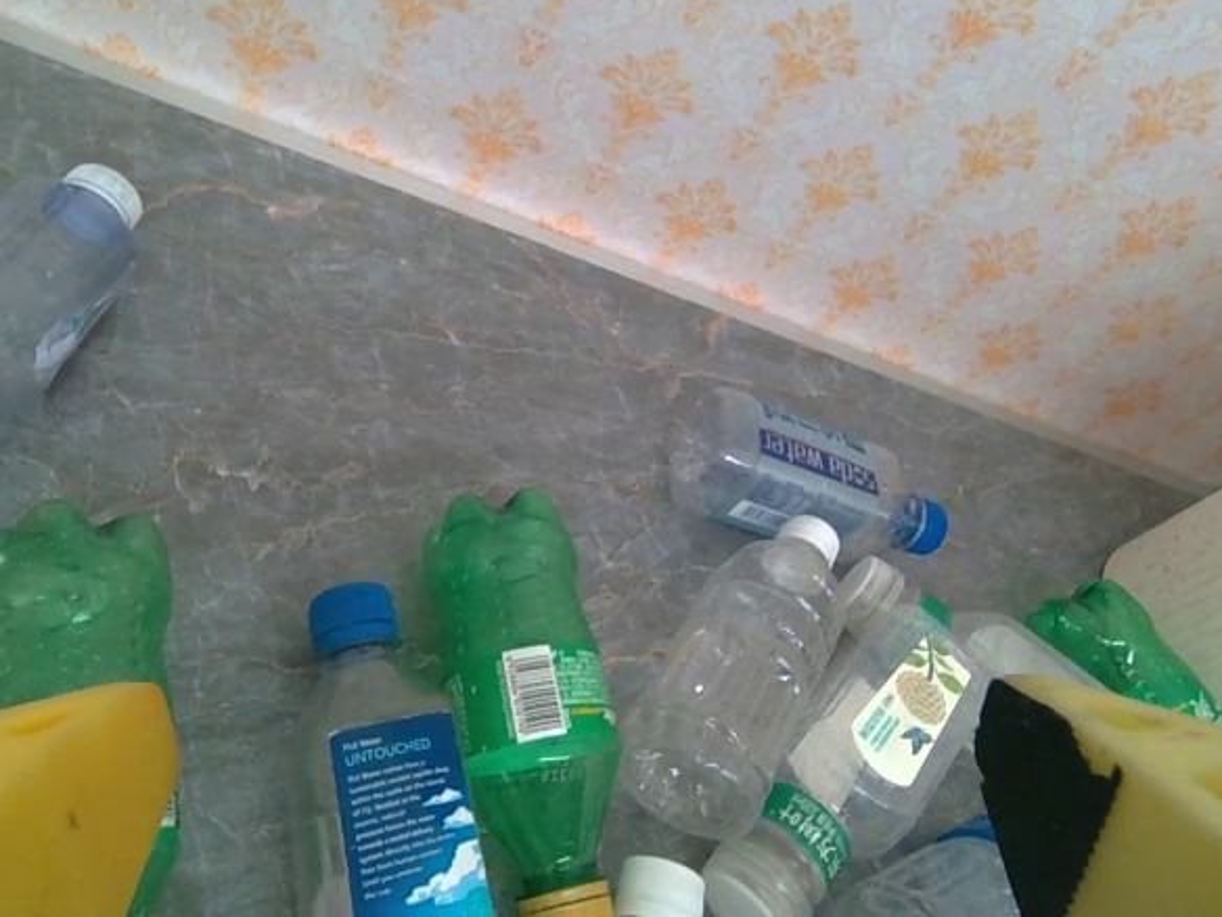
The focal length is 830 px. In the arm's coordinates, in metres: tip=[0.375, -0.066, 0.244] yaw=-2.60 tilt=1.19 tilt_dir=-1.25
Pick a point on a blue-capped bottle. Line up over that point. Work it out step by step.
Blue-capped bottle: pixel (386, 823)
Going straight down, the gripper lands: below the picture
Gap right in the picture ~ 0.027 m
Gap up in the picture ~ 0.028 m
Picture right, in the arm's axes = (cos(yaw), sin(yaw)) = (cos(-2.60), sin(-2.60)) = (-0.857, -0.516)
Picture up, in the arm's axes = (-sin(yaw), cos(yaw)) = (0.516, -0.857)
Move = gap right * picture right + gap up * picture up = 0.027 * (-0.857, -0.516) + 0.028 * (0.516, -0.857) = (-0.009, -0.038) m
Goal = tip + move = (0.375, -0.066) + (-0.009, -0.038) = (0.366, -0.104) m
Length of the move = sqrt((-0.009)**2 + (-0.038)**2) = 0.039 m
Lined up before the move (within 0.02 m)? 0.039 >= 0.02, so no
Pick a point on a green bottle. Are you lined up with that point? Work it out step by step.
Green bottle: pixel (59, 601)
Going straight down, the gripper lands: below the picture
Gap right in the picture ~ -0.077 m
Gap up in the picture ~ 0.076 m
Picture right, in the arm's axes = (cos(yaw), sin(yaw)) = (cos(-2.60), sin(-2.60)) = (-0.857, -0.516)
Picture up, in the arm's axes = (-sin(yaw), cos(yaw)) = (0.516, -0.857)
Move = gap right * picture right + gap up * picture up = -0.077 * (-0.857, -0.516) + 0.076 * (0.516, -0.857) = (0.105, -0.025) m
Goal = tip + move = (0.375, -0.066) + (0.105, -0.025) = (0.480, -0.091) m
Length of the move = sqrt(0.105**2 + (-0.025)**2) = 0.108 m
Lined up (within 0.02 m)? 0.108 >= 0.02, so no
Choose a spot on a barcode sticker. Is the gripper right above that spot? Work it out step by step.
Barcode sticker: pixel (530, 666)
Going straight down, the gripper lands: below the picture
Gap right in the picture ~ 0.070 m
Gap up in the picture ~ 0.082 m
Picture right, in the arm's axes = (cos(yaw), sin(yaw)) = (cos(-2.60), sin(-2.60)) = (-0.857, -0.516)
Picture up, in the arm's axes = (-sin(yaw), cos(yaw)) = (0.516, -0.857)
Move = gap right * picture right + gap up * picture up = 0.070 * (-0.857, -0.516) + 0.082 * (0.516, -0.857) = (-0.018, -0.106) m
Goal = tip + move = (0.375, -0.066) + (-0.018, -0.106) = (0.357, -0.172) m
Length of the move = sqrt((-0.018)**2 + (-0.106)**2) = 0.108 m
Lined up (within 0.02 m)? 0.108 >= 0.02, so no
